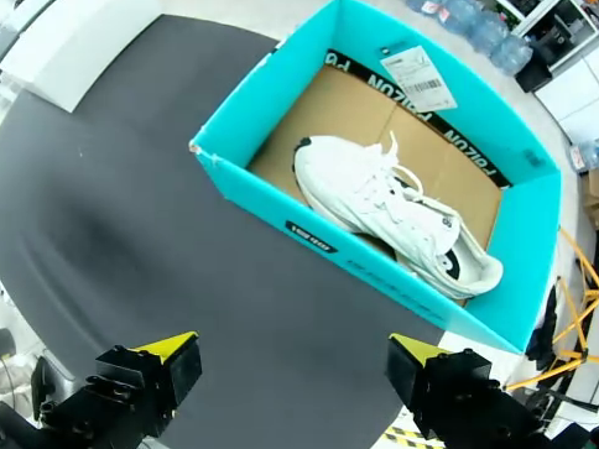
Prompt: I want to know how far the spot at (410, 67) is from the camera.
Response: The depth is 29.8 cm.

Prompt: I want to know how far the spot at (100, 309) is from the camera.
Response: The depth is 29.7 cm.

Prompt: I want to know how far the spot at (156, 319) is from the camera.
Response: The depth is 30.7 cm.

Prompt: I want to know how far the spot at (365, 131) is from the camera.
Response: The depth is 37.1 cm.

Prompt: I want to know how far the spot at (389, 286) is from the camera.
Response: The depth is 27.2 cm.

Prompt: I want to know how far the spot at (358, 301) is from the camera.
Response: The depth is 33.7 cm.

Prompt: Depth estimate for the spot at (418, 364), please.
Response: About 8.4 cm from the camera.

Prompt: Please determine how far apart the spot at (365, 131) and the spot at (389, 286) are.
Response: I'd say 23.0 cm.

